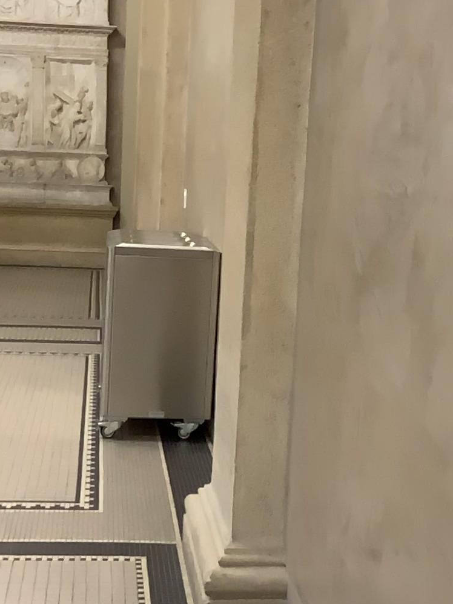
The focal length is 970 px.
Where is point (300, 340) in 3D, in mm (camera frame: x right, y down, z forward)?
(232, 119, 3054)

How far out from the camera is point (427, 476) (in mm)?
1852

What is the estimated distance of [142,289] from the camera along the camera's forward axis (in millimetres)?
4864

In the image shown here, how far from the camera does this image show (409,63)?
2.01m

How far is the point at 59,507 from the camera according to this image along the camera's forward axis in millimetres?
4010

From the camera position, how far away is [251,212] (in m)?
2.99

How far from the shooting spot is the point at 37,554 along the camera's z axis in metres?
3.59

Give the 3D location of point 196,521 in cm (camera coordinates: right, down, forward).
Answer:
(-11, 77, 344)

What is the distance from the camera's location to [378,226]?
87.2 inches

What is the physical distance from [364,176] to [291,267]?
0.73 metres

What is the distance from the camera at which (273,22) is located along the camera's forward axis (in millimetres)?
2876

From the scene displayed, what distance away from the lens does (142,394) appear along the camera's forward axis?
4961 millimetres

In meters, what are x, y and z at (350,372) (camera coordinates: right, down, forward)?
(0.30, 0.17, 2.40)
